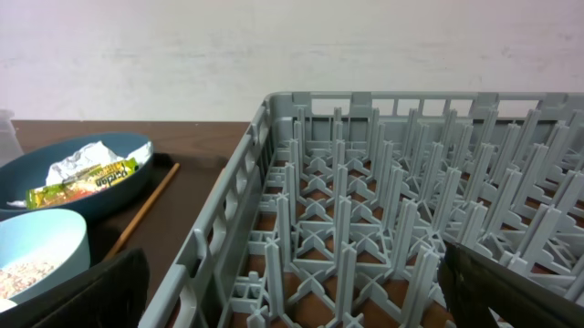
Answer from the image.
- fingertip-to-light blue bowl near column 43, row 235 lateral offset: 26.0 centimeters left.
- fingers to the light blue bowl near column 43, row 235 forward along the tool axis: 17.5 centimeters.
